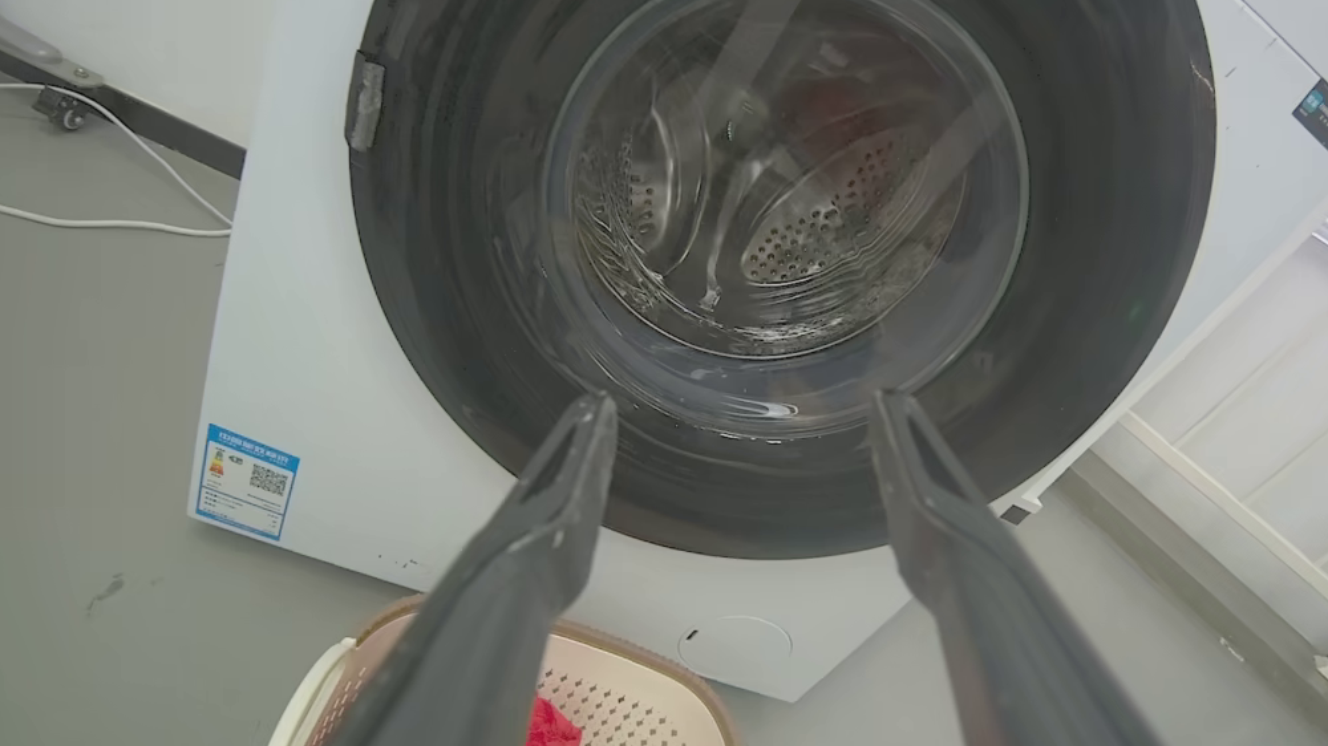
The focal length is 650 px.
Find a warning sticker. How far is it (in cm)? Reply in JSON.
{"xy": [249, 469], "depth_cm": 51.0}
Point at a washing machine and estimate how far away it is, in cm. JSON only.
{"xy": [739, 167], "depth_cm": 44.3}
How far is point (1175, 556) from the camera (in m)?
1.574
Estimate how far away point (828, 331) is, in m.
0.518
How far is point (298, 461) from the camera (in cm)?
50.7
